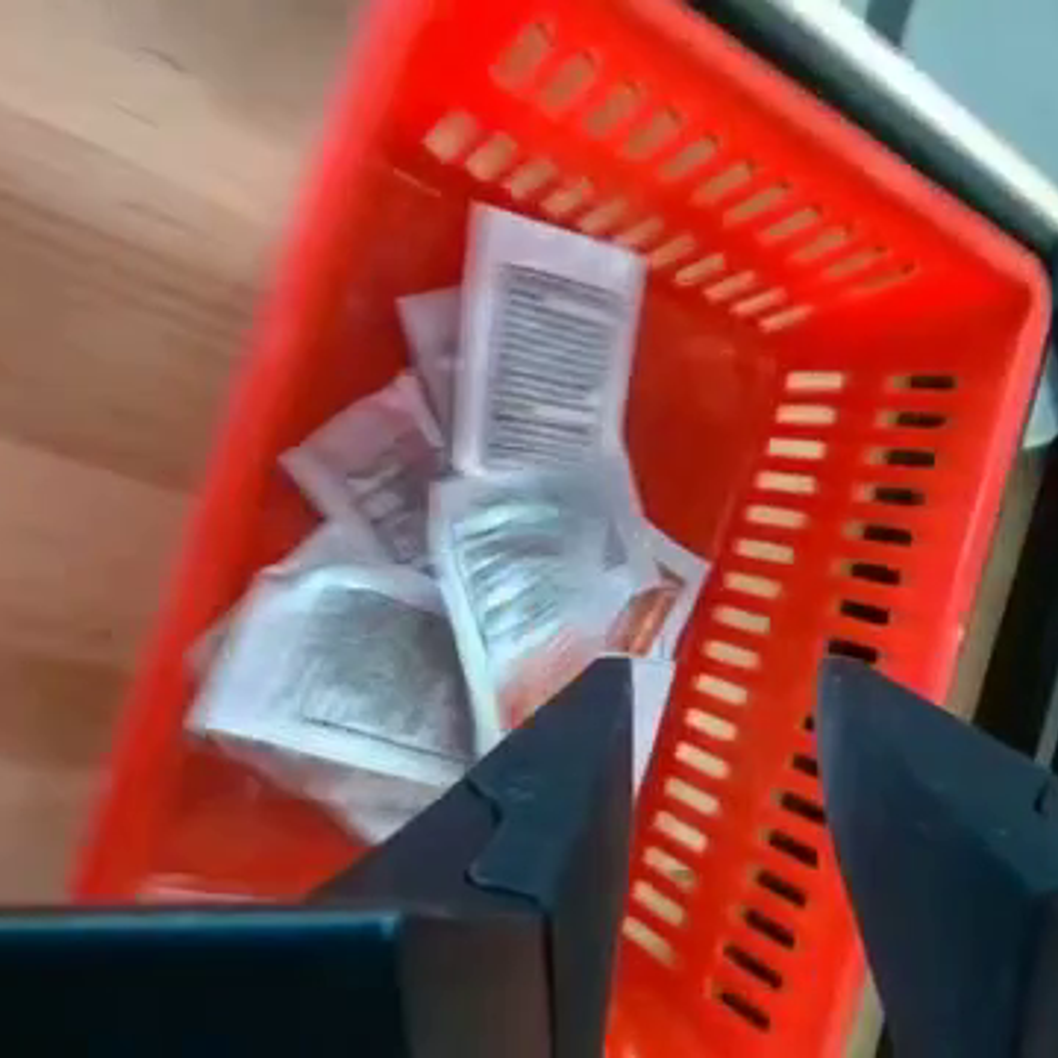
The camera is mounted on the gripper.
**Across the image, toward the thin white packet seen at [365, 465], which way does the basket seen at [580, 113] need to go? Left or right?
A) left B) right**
A)

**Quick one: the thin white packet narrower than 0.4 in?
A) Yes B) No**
B)

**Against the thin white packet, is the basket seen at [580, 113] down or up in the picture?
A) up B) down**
A)

